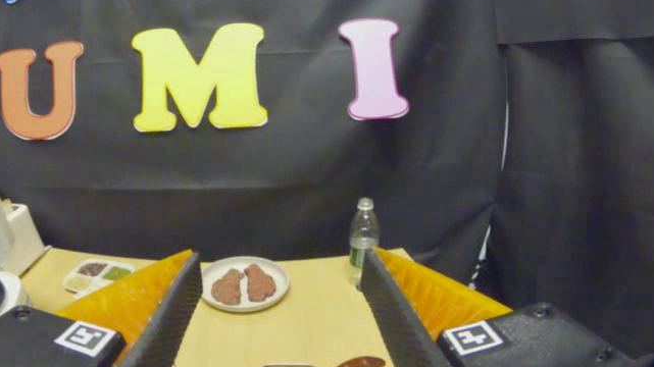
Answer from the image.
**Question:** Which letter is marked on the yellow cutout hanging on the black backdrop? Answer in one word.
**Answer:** M

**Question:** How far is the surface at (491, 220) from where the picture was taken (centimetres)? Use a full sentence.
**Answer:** The depth of the surface at (491, 220) is 108.0cm.

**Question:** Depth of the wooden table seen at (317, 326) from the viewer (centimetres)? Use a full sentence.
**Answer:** In this image, the depth of the wooden table seen at (317, 326) is roughly 58.8cm.

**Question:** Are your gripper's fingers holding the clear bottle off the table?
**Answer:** No, it's standing on the table.

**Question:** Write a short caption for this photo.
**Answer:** A robot gripper faces a light wooden table with a plate of brown food and a clear bottle, in front of a black curtain with colourful letters.

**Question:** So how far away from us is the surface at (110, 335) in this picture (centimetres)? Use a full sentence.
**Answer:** The camera is separated from the surface at (110, 335) by 6.7cm.

